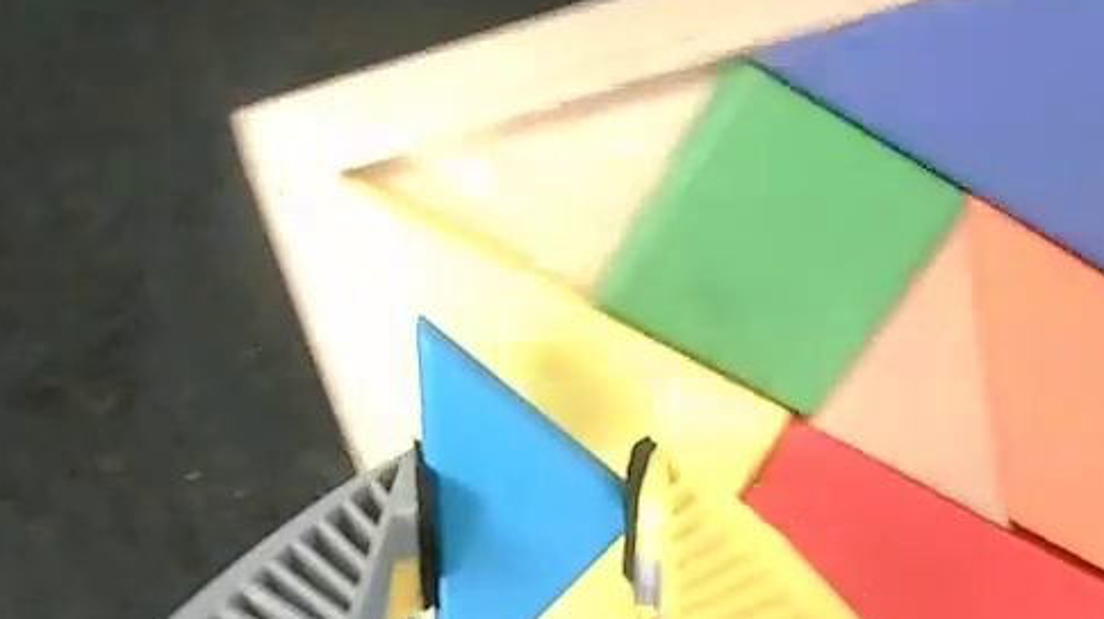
From the camera's view, which of the two is not the rightmost: the red triangle at (x=957, y=592) or the green square? Answer in JSON.
Answer:
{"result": "the green square"}
Which vertical line of a 3x3 composition grid lies closer to the green square: left or right? Answer in JSON.
Answer:
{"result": "right"}
If you pull the red triangle at (x=957, y=592) toward the centre of the photo, on which side of it are you, right or left? Answer in JSON.
Answer:
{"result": "left"}
